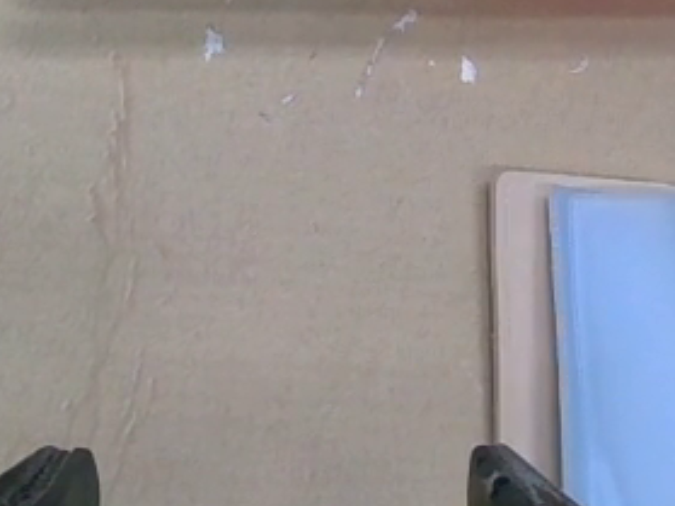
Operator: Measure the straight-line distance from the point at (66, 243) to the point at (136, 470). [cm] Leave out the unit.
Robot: 5.4
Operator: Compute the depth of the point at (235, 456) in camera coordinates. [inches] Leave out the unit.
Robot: 9.6
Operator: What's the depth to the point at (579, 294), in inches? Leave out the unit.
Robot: 10.9
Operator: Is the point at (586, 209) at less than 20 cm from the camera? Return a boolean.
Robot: False
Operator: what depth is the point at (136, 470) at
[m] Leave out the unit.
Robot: 0.234
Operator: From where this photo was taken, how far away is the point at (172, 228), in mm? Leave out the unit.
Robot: 246
